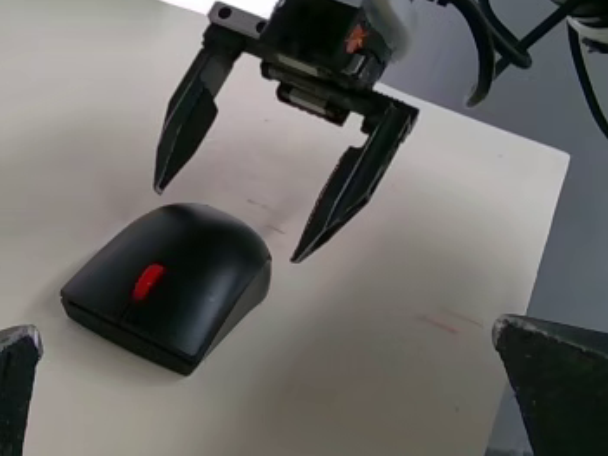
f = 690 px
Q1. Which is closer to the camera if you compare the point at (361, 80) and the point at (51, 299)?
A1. the point at (51, 299)

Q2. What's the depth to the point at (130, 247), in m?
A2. 0.252 m

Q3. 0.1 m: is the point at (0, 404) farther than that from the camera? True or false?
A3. false

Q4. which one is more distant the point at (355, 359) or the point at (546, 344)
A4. the point at (355, 359)

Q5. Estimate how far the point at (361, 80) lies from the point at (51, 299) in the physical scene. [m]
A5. 0.150 m

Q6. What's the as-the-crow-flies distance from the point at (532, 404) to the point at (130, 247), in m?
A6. 0.183 m

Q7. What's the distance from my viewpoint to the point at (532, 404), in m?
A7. 0.097 m

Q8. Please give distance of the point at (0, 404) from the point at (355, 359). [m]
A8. 0.203 m

